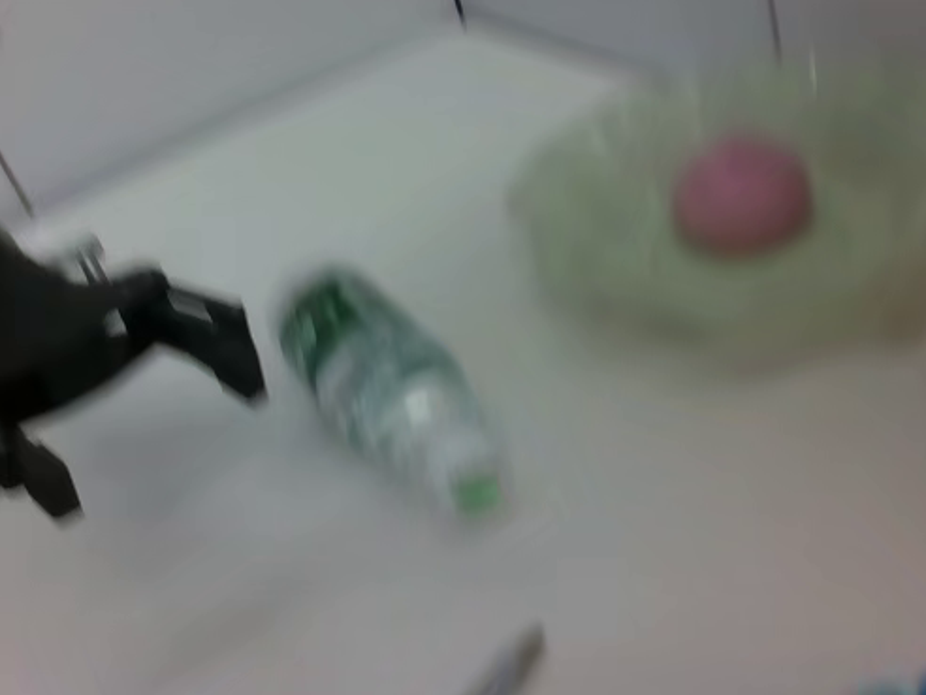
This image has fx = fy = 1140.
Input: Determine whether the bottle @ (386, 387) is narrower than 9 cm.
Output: yes
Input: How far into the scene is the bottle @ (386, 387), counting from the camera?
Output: That's 0.470 m.
